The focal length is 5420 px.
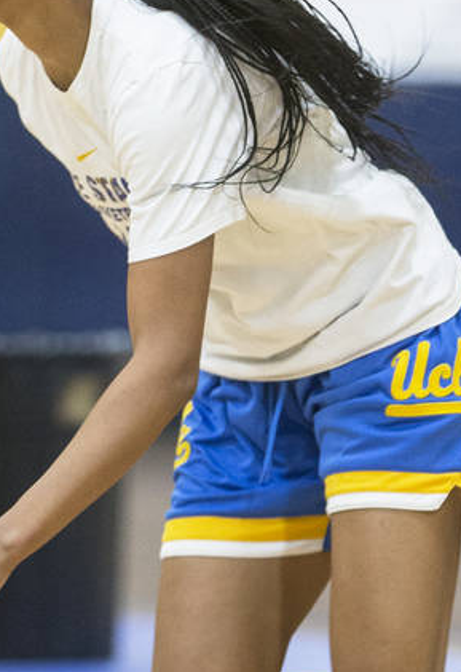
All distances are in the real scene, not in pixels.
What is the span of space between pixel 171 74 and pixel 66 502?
603 millimetres

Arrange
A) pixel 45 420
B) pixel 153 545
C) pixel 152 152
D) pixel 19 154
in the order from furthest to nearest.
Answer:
1. pixel 19 154
2. pixel 153 545
3. pixel 45 420
4. pixel 152 152

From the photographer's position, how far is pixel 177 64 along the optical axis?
7.11 meters

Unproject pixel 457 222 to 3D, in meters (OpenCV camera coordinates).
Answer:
(1.12, -0.56, 26.79)

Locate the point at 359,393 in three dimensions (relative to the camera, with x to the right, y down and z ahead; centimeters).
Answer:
(18, 8, 758)

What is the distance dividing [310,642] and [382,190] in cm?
909

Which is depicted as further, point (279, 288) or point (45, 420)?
point (45, 420)

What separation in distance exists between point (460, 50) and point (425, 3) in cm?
41

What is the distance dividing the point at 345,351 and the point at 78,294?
912 inches

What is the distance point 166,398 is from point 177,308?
120 millimetres

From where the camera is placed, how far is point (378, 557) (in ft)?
24.4

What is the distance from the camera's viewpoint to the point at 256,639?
780cm

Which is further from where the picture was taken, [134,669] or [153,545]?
[153,545]

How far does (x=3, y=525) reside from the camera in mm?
6845

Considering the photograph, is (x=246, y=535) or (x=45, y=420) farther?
(x=45, y=420)

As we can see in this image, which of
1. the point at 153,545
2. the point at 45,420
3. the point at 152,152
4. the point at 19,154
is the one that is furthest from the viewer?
the point at 19,154

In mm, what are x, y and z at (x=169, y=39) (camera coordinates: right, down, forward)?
(-80, -393, 7184)

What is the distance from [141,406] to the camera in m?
6.95

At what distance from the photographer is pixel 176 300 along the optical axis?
700cm

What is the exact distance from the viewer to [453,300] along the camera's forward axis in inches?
306

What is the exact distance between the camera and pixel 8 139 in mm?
30355

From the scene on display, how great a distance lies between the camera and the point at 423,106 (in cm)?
2770

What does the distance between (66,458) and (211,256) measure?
1.09 feet
